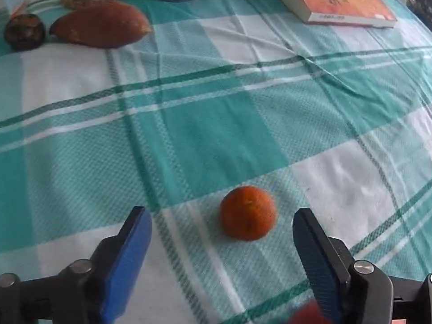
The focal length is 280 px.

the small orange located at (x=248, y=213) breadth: 3 cm.
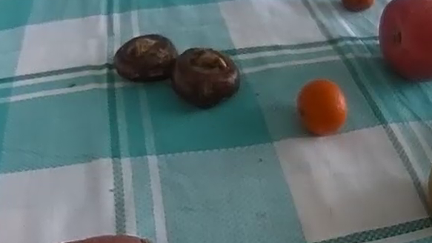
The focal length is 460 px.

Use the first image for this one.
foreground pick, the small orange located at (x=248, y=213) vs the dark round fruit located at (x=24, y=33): The small orange.
